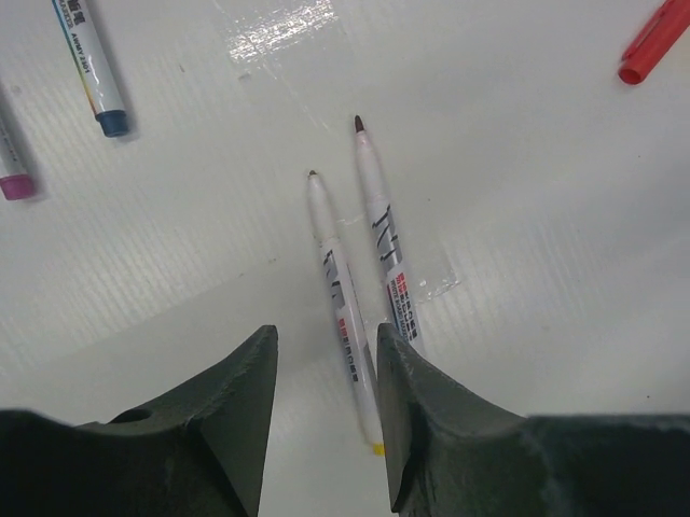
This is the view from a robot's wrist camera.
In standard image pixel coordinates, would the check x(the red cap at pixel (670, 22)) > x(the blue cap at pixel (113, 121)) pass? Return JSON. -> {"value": "yes"}
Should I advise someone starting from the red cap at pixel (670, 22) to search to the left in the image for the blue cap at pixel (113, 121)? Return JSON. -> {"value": "yes"}
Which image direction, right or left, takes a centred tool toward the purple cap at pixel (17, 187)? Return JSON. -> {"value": "left"}
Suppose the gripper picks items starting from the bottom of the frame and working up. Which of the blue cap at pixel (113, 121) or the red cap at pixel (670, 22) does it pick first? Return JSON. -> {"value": "the blue cap"}
